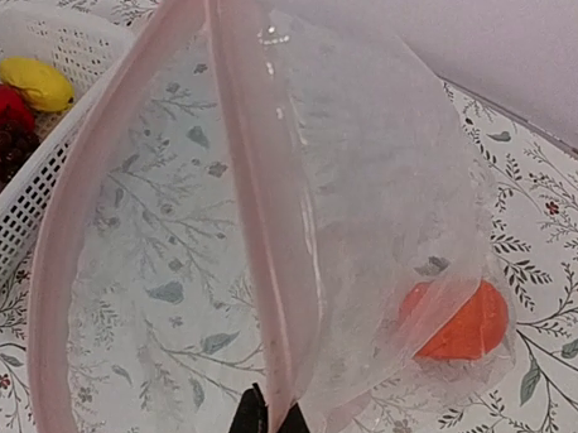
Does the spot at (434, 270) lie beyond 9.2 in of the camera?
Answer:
yes
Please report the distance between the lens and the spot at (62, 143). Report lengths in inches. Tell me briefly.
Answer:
About 12.1 in.
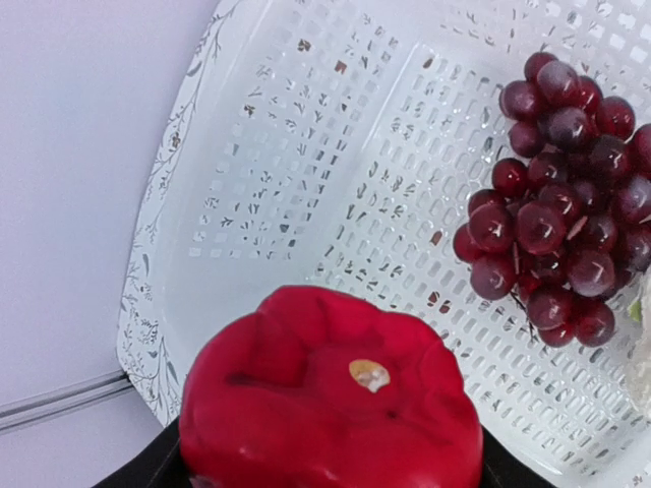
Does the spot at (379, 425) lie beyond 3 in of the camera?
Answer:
no
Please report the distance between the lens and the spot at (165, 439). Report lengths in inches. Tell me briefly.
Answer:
About 2.6 in.
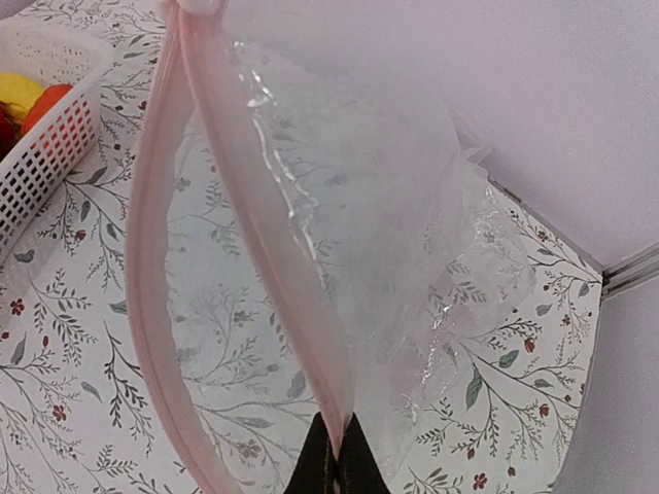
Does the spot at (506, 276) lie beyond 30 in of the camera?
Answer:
no
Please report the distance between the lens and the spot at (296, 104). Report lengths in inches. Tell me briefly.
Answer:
About 14.7 in.
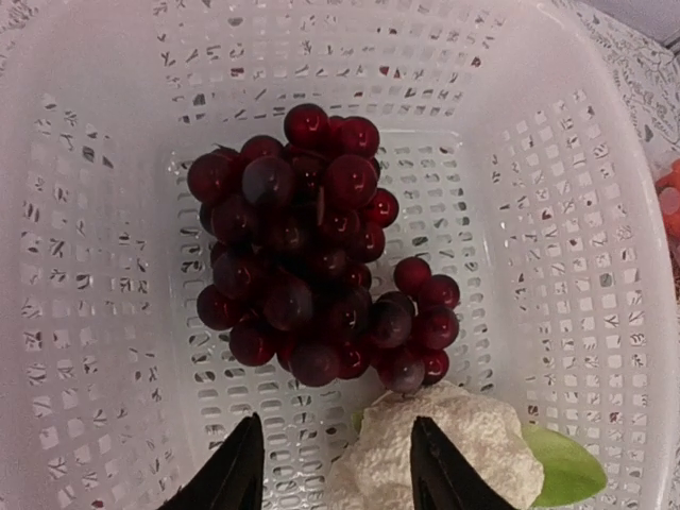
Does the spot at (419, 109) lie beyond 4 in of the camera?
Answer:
yes
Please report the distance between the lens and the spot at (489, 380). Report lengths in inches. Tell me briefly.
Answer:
About 8.0 in.
